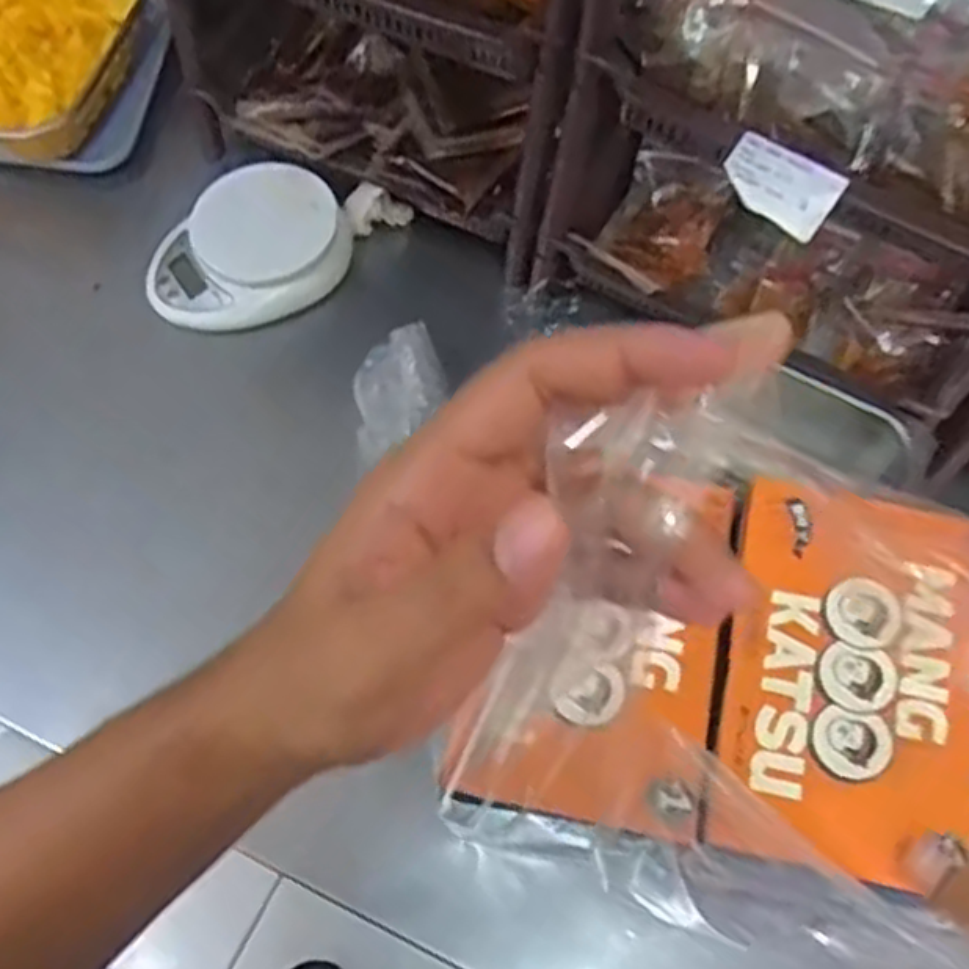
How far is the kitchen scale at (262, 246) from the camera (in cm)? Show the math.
Opposite edges: (152, 256), (352, 256)
True size ≈ 15.0 cm
Size in the image = 352 − 152 = 200 px
Focal length ≈ 1000 px
Depth = focal length × true size ÷ size in the image = 1000 × 15.0 ÷ 200 = 75.0 cm
